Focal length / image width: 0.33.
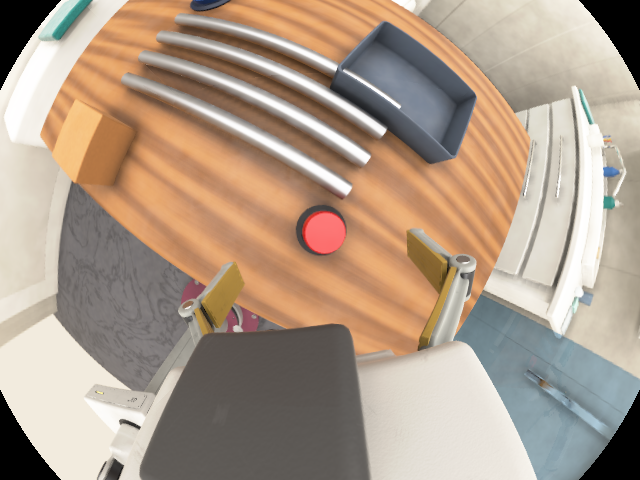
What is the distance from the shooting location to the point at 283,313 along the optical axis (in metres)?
0.298

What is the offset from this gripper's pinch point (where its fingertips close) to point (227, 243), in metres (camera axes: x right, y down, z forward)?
(-0.127, -0.011, 0.100)

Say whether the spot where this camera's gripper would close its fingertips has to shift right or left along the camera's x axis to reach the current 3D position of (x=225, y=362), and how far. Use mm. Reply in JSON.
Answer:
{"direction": "left", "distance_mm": 17}

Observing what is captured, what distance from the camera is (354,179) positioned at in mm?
284

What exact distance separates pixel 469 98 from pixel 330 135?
273 millimetres

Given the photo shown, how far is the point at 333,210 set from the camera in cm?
27.5

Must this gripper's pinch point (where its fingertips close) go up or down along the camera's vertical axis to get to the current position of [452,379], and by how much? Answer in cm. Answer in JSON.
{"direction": "down", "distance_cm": 1.6}

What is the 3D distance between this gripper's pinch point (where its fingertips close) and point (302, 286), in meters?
0.136

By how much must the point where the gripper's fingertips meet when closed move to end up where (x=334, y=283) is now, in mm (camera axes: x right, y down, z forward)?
(20, 47, 130)

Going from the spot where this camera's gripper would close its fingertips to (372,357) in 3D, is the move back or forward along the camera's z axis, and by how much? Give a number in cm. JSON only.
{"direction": "back", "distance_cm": 11.9}

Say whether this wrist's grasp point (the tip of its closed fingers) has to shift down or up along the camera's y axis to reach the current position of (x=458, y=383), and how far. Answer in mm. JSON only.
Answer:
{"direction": "down", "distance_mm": 16}

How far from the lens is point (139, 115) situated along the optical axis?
215 mm

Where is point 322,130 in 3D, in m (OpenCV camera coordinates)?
(0.003, -0.135, 0.239)

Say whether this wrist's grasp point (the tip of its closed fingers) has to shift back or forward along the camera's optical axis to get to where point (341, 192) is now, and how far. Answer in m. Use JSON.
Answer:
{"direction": "forward", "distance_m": 0.083}

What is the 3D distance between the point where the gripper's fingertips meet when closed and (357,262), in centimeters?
14.2

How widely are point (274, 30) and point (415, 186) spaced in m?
0.355

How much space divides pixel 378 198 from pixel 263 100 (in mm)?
207

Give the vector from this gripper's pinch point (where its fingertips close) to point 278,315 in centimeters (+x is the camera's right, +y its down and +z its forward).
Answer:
(-6.2, 9.6, 12.6)

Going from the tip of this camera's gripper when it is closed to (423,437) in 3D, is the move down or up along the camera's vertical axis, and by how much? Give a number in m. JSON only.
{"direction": "down", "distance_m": 0.022}

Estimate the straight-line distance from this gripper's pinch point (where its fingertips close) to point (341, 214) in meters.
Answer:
0.130
